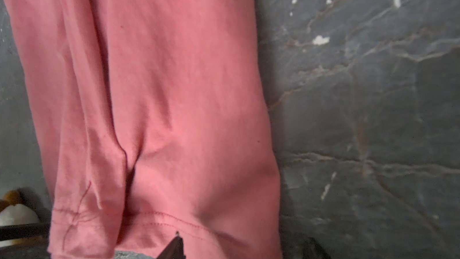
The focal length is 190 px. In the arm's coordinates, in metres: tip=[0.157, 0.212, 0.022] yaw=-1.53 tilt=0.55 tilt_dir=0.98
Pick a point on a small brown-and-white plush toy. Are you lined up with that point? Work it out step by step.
Small brown-and-white plush toy: at (16, 216)
Going straight down, the gripper lands at: (242, 245)
Error right in the image: about -0.269 m
Error up in the image: about -0.048 m, after correcting for the viewing angle (in raw pixels, the point is above the landing spot)
Image right, in the arm's axes = (cos(yaw), sin(yaw)) = (cos(-1.53), sin(-1.53)) = (0.041, -0.999)
Image up, in the arm's axes = (-sin(yaw), cos(yaw)) = (0.999, 0.041)
Move = error right * image right + error up * image up = -0.269 * (0.041, -0.999) + (-0.048) * (0.999, 0.041) = (-0.059, 0.267) m
Target = tip + move = (0.157, 0.212) + (-0.059, 0.267) = (0.098, 0.479) m
Length of the move = sqrt((-0.059)^2 + 0.267^2) = 0.273 m
Lined up (within 0.02 m)? 0.273 >= 0.02, so no
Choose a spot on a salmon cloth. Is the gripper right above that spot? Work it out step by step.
Salmon cloth: at (135, 37)
Going straight down, the gripper lands at: (242, 245)
Error right in the image: about -0.057 m
Error up in the image: about 0.095 m
Image right, in the arm's axes = (cos(yaw), sin(yaw)) = (cos(-1.53), sin(-1.53)) = (0.041, -0.999)
Image up, in the arm's axes = (-sin(yaw), cos(yaw)) = (0.999, 0.041)
Move = error right * image right + error up * image up = -0.057 * (0.041, -0.999) + 0.095 * (0.999, 0.041) = (0.093, 0.061) m
Target = tip + move = (0.157, 0.212) + (0.093, 0.061) = (0.250, 0.273) m
Length of the move = sqrt(0.093^2 + 0.061^2) = 0.111 m
Lined up (within 0.02 m)? 0.111 >= 0.02, so no
